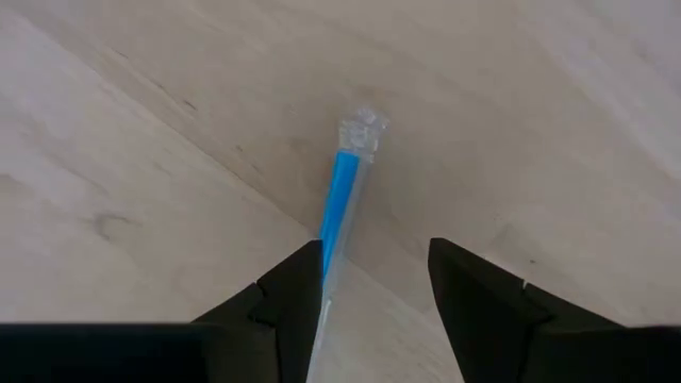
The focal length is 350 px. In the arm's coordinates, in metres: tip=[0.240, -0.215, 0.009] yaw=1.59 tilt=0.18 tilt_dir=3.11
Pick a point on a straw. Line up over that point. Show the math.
Straw: at (341, 197)
Where the gripper would land: (371, 241)
Offset right in the picture ≈ -0.011 m
Offset up in the picture ≈ 0.016 m
Picture right, in the arm's axes = (cos(yaw), sin(yaw)) = (cos(1.59), sin(1.59)) = (-0.019, 1.000)
Picture up, in the arm's axes = (-sin(yaw), cos(yaw)) = (-1.000, -0.019)
Move = offset right × picture right + offset up × picture up = -0.011 × (-0.019, 1.000) + 0.016 × (-1.000, -0.019) = (-0.016, -0.011) m
Goal = tip + move = (0.240, -0.215) + (-0.016, -0.011) = (0.224, -0.226) m
Distance to move = √((-0.016)² + (-0.011)²) = 0.019 m
Lined up already (within 0.02 m)? 0.019 < 0.02, so yes
